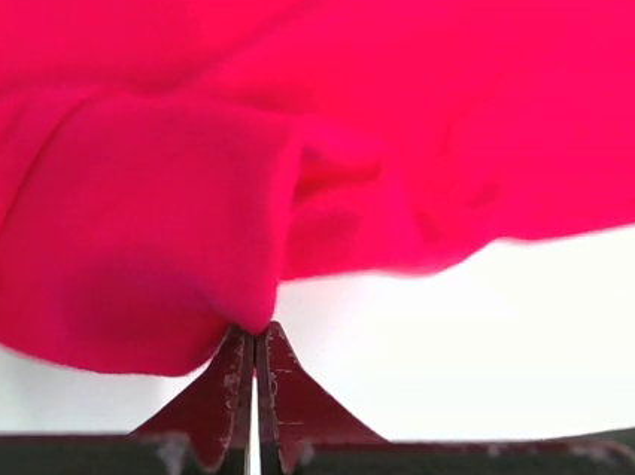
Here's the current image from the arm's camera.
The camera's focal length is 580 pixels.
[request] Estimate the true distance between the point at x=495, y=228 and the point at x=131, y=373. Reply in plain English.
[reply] 13.9 cm or so.
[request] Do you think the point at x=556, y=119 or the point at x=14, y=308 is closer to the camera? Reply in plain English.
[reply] That's the point at x=14, y=308.
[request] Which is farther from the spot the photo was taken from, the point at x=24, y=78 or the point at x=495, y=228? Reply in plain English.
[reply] The point at x=495, y=228 lies farther out.
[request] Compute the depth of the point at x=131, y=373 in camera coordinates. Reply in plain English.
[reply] That's 17.8 cm.
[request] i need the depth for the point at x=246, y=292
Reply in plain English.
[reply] That's 16.7 cm.
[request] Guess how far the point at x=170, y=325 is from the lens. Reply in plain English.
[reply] 17.4 cm, roughly.
